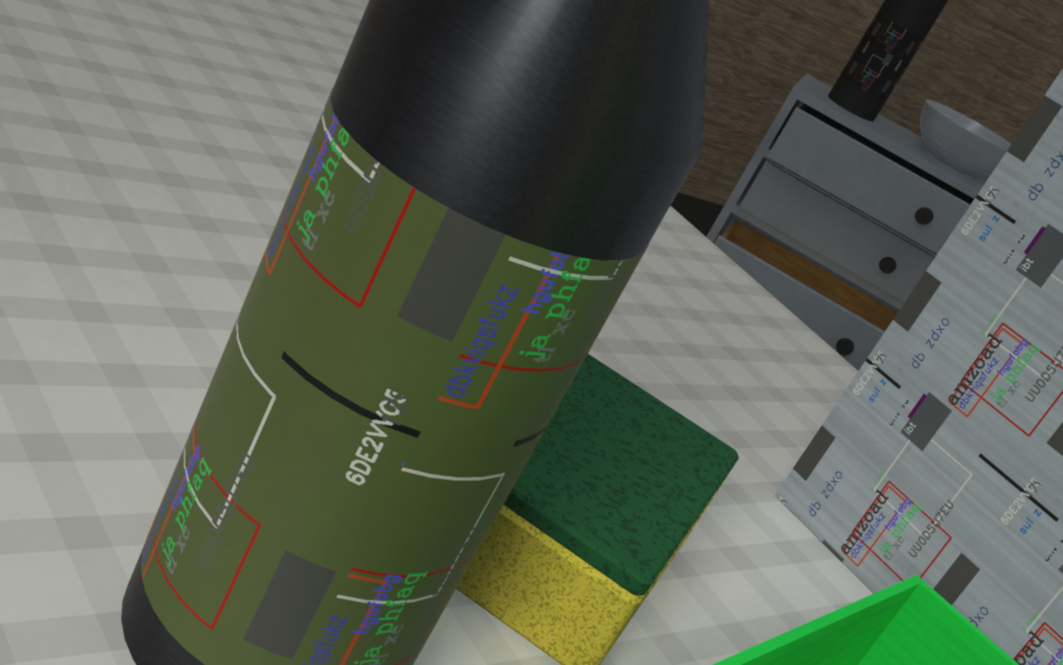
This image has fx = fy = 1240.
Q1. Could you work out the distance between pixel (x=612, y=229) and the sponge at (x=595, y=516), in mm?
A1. 132 mm

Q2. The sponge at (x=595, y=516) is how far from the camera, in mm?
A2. 335 mm

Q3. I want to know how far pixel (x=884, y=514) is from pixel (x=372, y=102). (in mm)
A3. 299 mm

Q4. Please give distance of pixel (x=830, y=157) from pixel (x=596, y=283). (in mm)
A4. 1816 mm

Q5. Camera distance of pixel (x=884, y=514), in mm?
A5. 448 mm

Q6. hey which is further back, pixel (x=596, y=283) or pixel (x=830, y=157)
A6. Pixel (x=830, y=157)

